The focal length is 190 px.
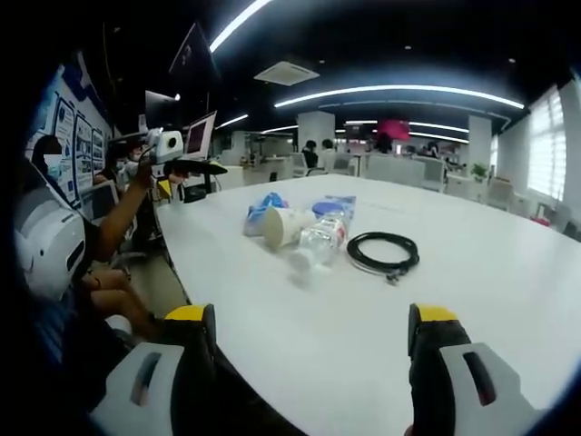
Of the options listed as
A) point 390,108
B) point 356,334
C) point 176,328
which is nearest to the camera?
point 176,328

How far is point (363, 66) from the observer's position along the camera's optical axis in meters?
2.577

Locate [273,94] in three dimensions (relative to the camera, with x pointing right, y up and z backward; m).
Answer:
(-0.941, 3.241, -4.096)

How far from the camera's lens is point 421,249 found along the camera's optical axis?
332 mm

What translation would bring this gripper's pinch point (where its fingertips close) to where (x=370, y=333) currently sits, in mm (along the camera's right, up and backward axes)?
(51, -62, -41)

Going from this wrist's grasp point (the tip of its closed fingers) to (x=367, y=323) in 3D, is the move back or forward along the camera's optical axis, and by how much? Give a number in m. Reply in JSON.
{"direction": "forward", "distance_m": 0.055}

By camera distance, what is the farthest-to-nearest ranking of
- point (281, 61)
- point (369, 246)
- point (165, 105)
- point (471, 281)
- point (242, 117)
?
point (242, 117), point (281, 61), point (165, 105), point (369, 246), point (471, 281)

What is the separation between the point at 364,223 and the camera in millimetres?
458

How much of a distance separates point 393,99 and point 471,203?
4502mm

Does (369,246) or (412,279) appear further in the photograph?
(369,246)

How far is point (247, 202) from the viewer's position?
2.075 feet

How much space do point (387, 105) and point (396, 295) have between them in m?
5.505

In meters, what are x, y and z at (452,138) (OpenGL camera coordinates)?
(4.003, 2.325, -3.983)

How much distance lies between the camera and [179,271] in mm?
253

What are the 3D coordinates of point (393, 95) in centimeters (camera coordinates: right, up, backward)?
(203.0, 306.2, -368.0)

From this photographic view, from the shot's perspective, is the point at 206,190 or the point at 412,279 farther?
the point at 206,190

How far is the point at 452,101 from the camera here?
3.011m

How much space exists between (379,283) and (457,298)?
122 millimetres

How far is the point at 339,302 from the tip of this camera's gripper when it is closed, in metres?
0.100

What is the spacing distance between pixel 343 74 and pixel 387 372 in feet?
13.820

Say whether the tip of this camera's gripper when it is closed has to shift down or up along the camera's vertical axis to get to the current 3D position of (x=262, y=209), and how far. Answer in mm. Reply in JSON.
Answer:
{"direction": "up", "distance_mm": 80}

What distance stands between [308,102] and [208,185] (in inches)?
184.06

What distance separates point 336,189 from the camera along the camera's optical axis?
32.86 inches

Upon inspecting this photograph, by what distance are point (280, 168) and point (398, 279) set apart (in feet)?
16.506

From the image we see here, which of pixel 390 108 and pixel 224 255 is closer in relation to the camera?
pixel 224 255

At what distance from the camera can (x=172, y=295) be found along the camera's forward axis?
1.093 metres

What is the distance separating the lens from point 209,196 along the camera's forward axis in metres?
0.726
